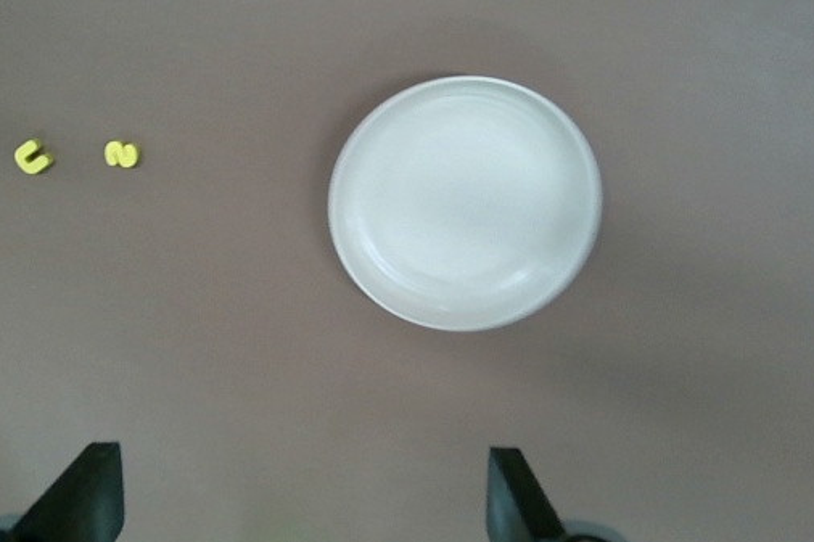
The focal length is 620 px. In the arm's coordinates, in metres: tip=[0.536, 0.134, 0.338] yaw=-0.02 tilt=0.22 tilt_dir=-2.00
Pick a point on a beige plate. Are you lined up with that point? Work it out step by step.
Beige plate: at (464, 201)
Spot straight below the gripper: (369, 177)
Error right in the picture ≈ 0.073 m
Error up in the picture ≈ -0.020 m
Picture right, in the arm's axes = (cos(yaw), sin(yaw)) = (cos(-0.02), sin(-0.02)) = (1.000, -0.020)
Picture up, in the arm's axes = (-sin(yaw), cos(yaw)) = (0.020, 1.000)
Move = error right * picture right + error up * picture up = 0.073 * (1.000, -0.020) + (-0.020) * (0.020, 1.000) = (0.073, -0.021) m
Goal = tip + move = (0.536, 0.134) + (0.073, -0.021) = (0.609, 0.113) m
Length of the move = sqrt(0.073^2 + (-0.021)^2) = 0.076 m
Lined up (within 0.02 m)? 0.076 >= 0.02, so no
